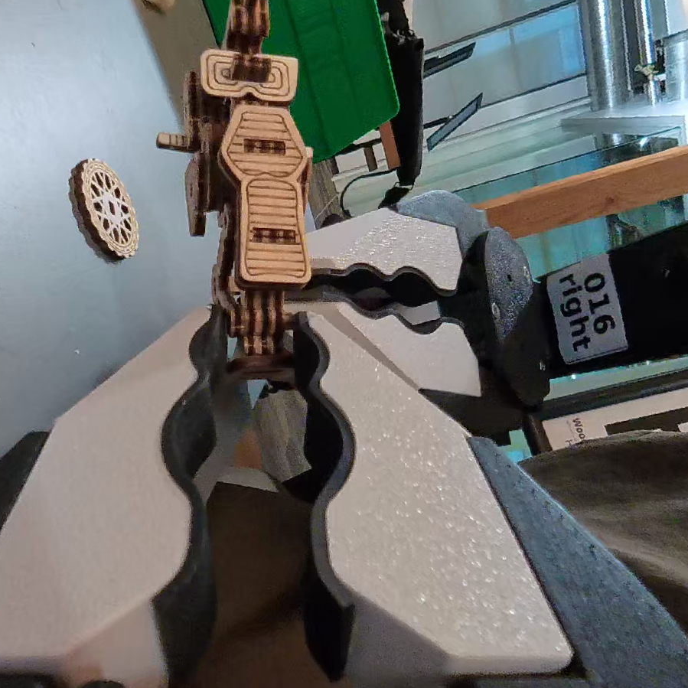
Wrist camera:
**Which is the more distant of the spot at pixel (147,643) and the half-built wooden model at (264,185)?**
The half-built wooden model at (264,185)

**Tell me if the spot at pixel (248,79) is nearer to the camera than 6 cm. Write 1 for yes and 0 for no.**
0

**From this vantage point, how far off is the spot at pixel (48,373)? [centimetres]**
Around 15.1 cm

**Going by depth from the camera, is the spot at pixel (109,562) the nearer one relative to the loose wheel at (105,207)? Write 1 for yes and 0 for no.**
1

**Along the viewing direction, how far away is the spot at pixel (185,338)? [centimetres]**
Around 11.4 cm

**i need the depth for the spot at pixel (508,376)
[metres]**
Around 0.236 m

